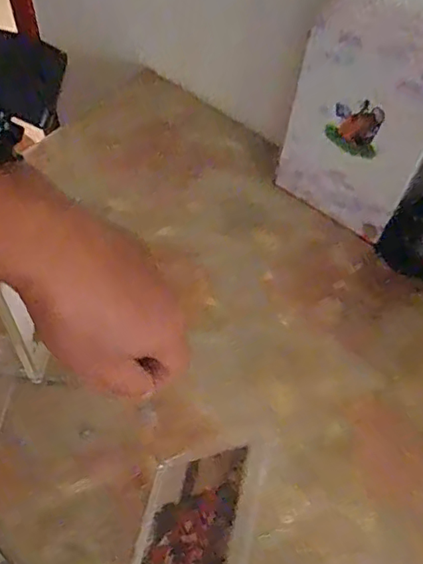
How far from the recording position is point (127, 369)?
0.281 metres

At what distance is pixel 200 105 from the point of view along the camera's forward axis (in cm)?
80.3

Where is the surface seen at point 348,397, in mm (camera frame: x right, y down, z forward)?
(143, 125, 550)

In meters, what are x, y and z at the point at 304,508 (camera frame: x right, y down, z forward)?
(0.090, 0.219, 0.477)

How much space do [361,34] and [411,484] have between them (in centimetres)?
42.9

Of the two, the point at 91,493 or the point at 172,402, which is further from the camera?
the point at 172,402

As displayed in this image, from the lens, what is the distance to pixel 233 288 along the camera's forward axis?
2.046 feet

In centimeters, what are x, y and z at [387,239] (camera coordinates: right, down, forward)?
(20.6, -4.3, 66.3)

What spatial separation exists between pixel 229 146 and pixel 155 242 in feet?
0.638

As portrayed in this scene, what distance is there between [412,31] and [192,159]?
0.293 meters

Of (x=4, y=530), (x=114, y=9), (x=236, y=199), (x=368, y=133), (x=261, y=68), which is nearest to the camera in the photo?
(x=4, y=530)

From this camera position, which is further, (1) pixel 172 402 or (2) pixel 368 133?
(2) pixel 368 133

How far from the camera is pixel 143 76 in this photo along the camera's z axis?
2.698 feet

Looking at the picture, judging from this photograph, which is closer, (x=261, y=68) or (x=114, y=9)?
(x=114, y=9)

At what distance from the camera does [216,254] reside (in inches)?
25.65

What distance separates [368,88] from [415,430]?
34.3 centimetres

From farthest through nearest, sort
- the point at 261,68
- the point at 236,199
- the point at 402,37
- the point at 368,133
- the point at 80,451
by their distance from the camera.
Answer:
the point at 261,68 → the point at 236,199 → the point at 368,133 → the point at 402,37 → the point at 80,451

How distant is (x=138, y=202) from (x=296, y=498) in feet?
1.347

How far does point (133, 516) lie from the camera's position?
450 mm

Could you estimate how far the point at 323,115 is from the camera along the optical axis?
0.626 metres

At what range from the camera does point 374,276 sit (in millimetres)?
655

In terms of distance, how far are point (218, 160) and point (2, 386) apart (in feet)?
1.376

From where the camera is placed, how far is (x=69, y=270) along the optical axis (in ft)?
0.801
